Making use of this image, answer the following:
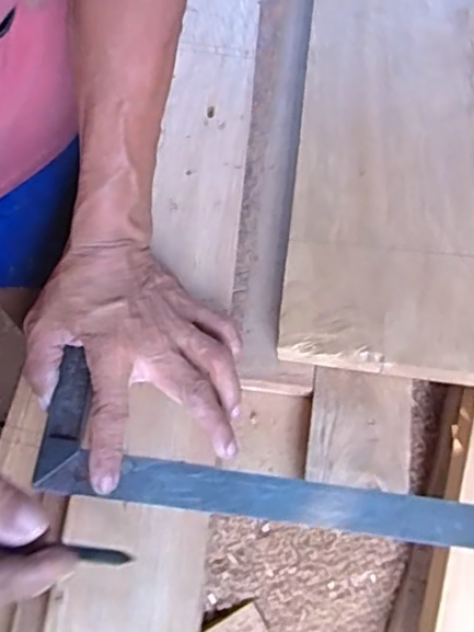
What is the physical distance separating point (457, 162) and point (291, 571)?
17.65 inches

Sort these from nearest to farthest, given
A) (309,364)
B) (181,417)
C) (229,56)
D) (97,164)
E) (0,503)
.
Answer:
(0,503) → (97,164) → (181,417) → (229,56) → (309,364)

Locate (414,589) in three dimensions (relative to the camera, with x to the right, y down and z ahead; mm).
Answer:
(170, 252, 687)

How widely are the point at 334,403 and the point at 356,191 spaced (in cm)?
22.3

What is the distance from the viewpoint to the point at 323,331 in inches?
24.31

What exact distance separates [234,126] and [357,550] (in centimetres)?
43.1

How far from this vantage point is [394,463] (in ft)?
2.005

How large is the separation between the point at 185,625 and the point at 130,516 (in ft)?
0.223

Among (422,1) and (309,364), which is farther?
(422,1)

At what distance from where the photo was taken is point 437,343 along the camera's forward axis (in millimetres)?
608

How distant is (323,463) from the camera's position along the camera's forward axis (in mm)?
616

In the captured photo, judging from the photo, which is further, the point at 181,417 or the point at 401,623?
the point at 401,623

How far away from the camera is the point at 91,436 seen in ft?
1.404

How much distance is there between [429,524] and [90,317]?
26.0cm

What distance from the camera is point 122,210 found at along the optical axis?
1.411ft

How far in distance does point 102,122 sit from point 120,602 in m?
0.297

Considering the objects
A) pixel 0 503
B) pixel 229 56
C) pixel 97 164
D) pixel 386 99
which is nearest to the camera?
pixel 0 503

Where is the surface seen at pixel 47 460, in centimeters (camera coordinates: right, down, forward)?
(-12.4, 8.8, 43.7)

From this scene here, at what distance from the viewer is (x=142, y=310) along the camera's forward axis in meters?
0.438

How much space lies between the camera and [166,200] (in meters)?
0.520

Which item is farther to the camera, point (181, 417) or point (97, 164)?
point (181, 417)

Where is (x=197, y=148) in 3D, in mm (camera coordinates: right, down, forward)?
(-35, -151, 542)

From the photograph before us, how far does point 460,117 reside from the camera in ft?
2.289
